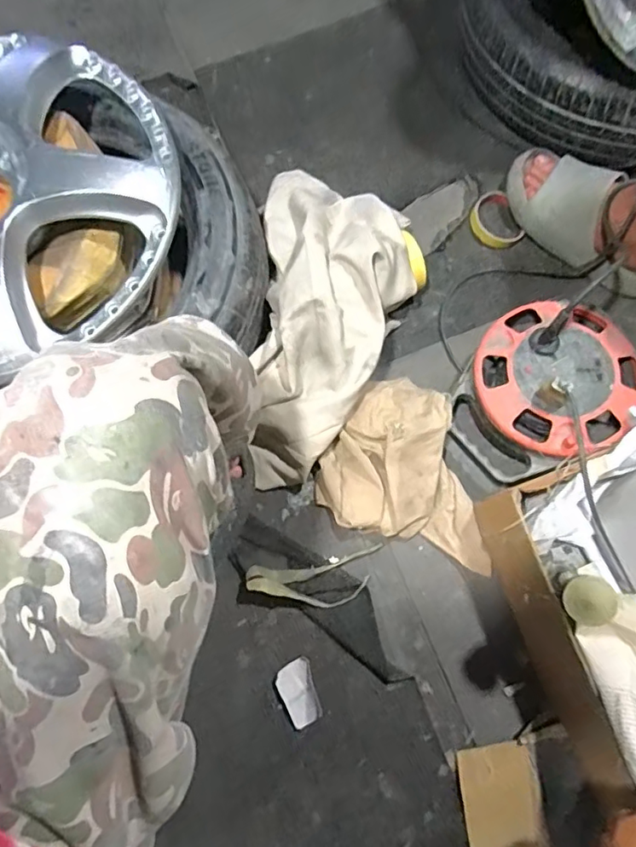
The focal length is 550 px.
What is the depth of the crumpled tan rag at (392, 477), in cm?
70.3
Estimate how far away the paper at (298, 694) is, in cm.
66.7
